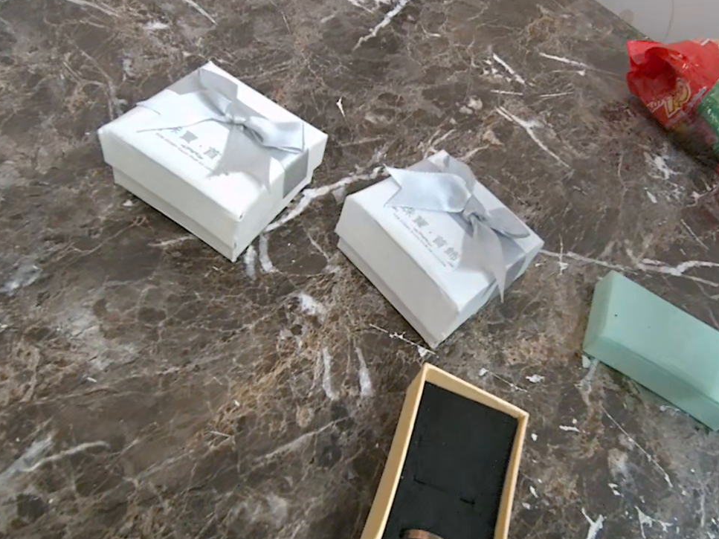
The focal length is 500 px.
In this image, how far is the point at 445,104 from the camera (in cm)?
37.1

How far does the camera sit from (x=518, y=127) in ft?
1.240

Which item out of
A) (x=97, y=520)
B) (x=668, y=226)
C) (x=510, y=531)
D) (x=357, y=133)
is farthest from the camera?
(x=668, y=226)

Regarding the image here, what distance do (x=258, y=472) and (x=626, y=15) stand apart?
0.675m

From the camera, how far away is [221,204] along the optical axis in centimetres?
21.7

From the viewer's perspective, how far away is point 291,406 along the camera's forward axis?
210 mm

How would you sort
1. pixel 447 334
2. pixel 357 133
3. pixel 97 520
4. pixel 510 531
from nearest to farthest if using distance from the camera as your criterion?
pixel 97 520, pixel 510 531, pixel 447 334, pixel 357 133

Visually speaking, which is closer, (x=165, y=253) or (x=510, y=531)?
(x=510, y=531)

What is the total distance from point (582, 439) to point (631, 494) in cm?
3.0

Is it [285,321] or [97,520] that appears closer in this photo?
[97,520]

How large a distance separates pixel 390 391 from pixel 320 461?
0.044m

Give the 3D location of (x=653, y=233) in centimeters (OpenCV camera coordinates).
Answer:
(20.7, -2.3, 34.5)

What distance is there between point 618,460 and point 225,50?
12.77 inches

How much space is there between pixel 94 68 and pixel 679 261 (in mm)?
386

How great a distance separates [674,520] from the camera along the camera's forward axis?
0.725 feet

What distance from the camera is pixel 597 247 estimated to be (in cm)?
32.0

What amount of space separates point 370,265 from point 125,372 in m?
0.115

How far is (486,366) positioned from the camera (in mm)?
245

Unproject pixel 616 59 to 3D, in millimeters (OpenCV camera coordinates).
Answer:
(253, -191, 492)

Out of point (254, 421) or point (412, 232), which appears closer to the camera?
point (254, 421)

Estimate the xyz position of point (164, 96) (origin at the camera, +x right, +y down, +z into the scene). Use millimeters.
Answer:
(-90, -75, 242)

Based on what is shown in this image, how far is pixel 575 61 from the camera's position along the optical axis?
0.465 meters

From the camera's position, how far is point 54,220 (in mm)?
235
